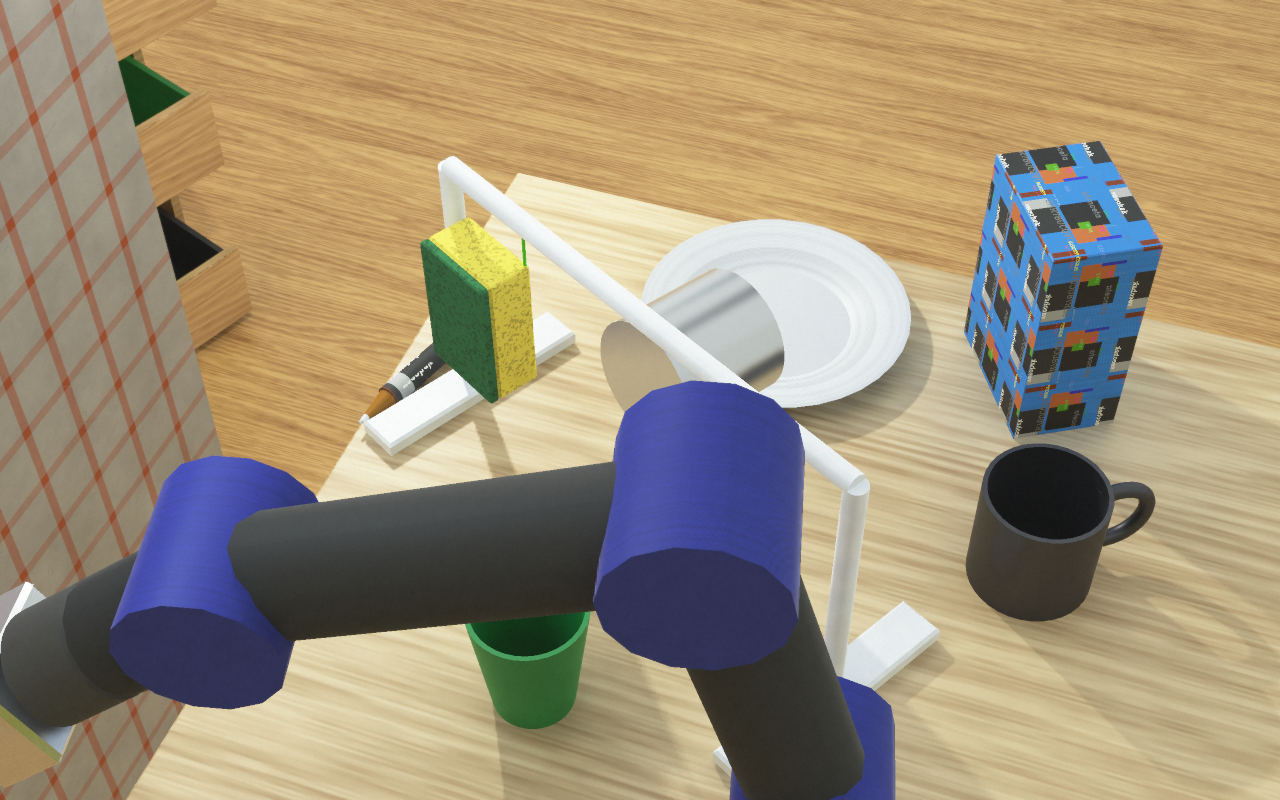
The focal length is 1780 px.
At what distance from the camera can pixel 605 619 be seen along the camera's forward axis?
0.692 meters

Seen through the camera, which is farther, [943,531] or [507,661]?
[943,531]

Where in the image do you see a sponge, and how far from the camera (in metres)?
(480,309), 1.063 metres

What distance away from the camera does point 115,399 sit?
1.595 m

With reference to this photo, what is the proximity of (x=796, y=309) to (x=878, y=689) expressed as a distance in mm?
321

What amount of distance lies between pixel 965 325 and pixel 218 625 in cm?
65.5

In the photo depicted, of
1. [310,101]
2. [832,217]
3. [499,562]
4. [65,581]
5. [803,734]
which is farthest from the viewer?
[310,101]

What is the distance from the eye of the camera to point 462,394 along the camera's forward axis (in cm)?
120.3

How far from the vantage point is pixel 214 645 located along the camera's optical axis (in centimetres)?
77.6

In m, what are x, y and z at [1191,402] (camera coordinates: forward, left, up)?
(1.212, -0.376, -0.002)

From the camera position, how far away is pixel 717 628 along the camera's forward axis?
69.0cm

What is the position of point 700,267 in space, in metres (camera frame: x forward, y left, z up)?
(1.290, -0.044, 0.096)

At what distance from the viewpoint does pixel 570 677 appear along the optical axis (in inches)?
39.67

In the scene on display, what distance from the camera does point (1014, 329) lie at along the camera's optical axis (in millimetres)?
1155

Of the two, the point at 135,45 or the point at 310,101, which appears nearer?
the point at 135,45

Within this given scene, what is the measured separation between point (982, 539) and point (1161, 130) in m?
1.834

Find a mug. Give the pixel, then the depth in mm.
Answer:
[1047,509], 1122 mm

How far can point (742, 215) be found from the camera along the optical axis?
2602mm

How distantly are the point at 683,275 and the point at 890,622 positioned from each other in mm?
329
